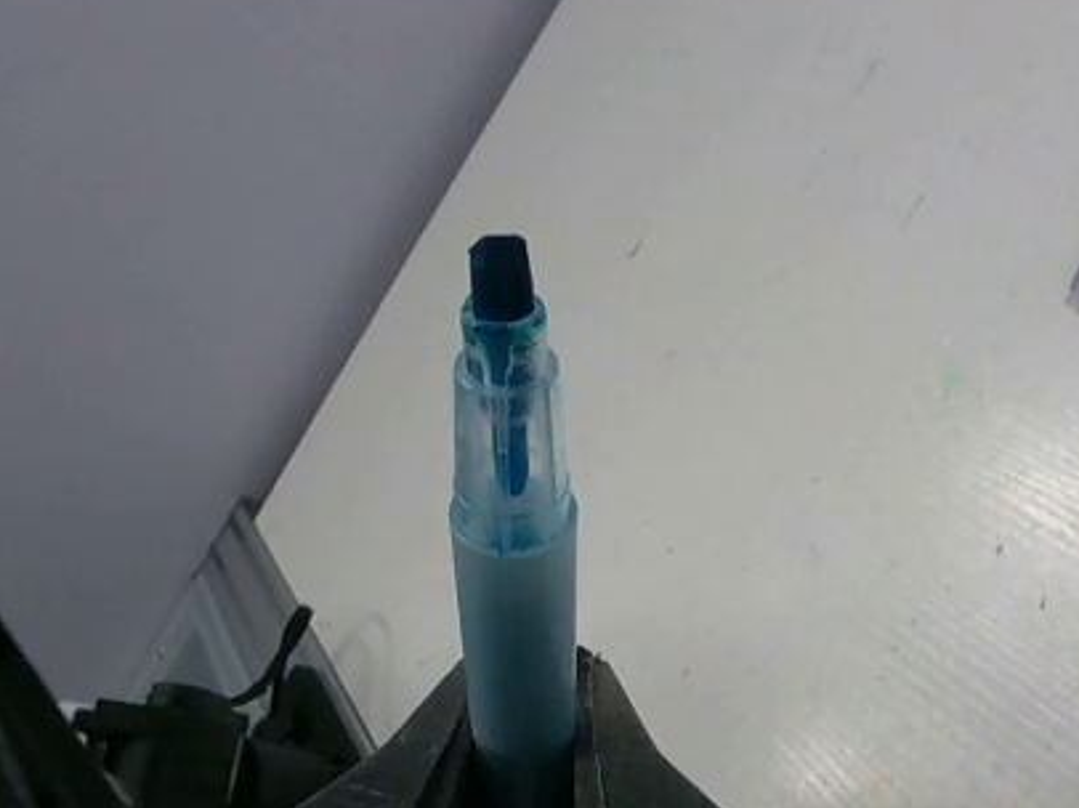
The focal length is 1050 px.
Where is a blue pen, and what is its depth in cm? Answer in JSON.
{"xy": [511, 511], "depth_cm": 9.2}
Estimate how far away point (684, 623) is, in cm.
46.6
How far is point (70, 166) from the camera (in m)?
0.635
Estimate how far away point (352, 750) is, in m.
0.603
